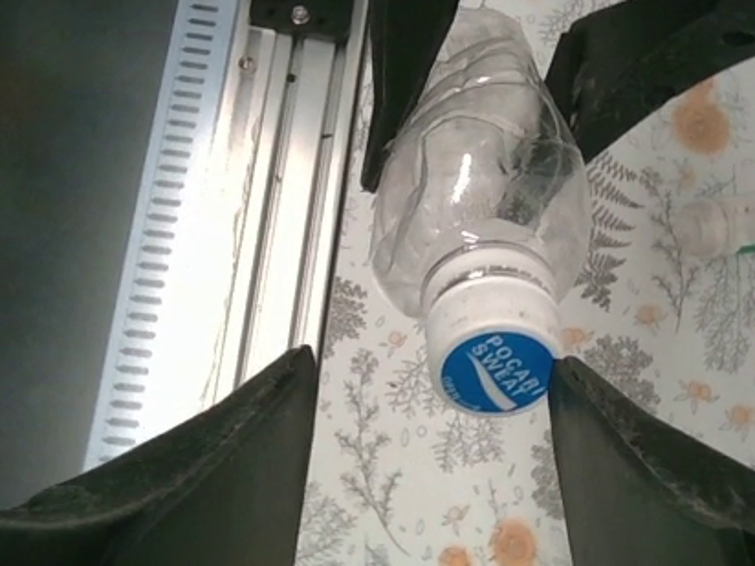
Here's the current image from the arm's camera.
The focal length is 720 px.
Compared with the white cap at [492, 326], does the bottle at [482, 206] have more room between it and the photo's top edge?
No.
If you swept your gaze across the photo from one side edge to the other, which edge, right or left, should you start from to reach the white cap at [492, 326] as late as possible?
Left.
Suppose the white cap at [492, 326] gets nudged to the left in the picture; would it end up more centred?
Yes.
